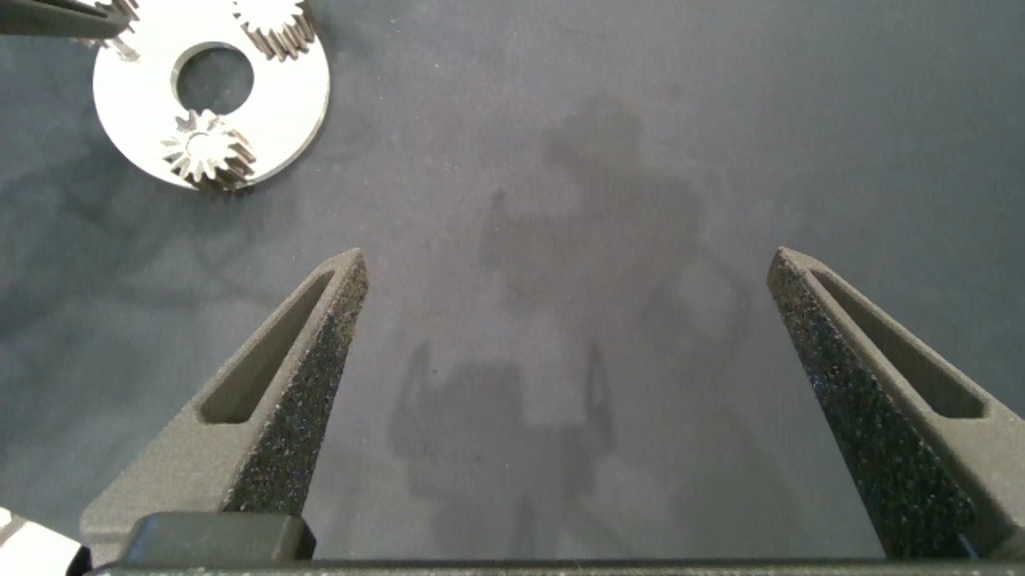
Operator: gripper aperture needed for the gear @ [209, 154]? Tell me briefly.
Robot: Around 46 millimeters across.
